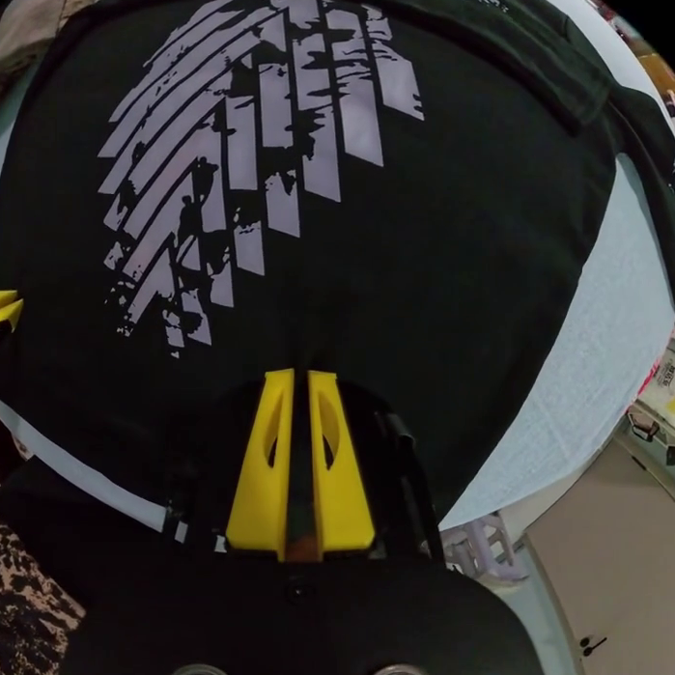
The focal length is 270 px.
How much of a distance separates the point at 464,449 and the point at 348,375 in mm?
115

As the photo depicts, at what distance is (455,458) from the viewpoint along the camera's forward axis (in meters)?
0.193

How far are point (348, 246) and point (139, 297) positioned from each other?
14.9 cm

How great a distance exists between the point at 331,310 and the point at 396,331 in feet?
0.142

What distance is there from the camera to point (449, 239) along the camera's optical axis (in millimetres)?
159

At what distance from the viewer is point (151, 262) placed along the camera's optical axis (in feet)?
0.513

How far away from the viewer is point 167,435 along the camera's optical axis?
0.610 ft

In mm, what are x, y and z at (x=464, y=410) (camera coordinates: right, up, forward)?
(97, -51, 185)

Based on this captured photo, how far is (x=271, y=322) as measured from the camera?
167mm

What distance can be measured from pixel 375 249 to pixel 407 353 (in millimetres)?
69

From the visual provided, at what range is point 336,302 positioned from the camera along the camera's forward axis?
0.166 meters

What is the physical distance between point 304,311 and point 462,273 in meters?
0.103

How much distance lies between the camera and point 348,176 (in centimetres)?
14.6

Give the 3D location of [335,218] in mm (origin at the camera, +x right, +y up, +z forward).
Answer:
(0, 70, 152)

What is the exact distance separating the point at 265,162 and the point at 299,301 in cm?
9.1

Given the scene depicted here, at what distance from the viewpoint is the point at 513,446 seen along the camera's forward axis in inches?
7.85

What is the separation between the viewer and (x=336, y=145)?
0.140 meters

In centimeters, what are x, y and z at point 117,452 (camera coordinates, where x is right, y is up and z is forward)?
(-21.6, -10.5, 18.8)
